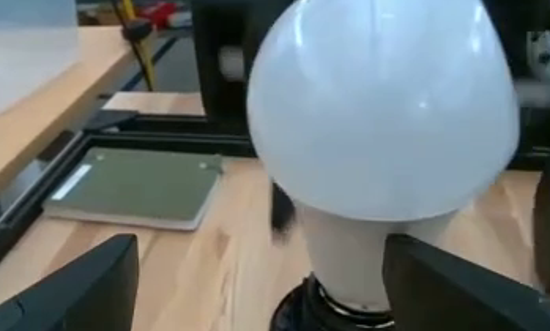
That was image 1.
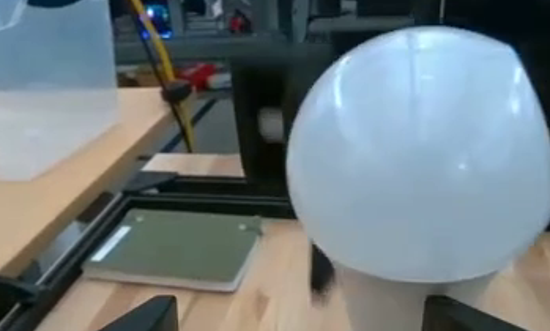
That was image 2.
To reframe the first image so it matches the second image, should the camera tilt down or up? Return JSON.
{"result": "up"}

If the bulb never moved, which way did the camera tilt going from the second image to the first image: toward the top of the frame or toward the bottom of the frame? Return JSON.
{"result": "toward the bottom of the frame"}

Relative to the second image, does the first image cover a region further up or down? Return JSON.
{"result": "down"}

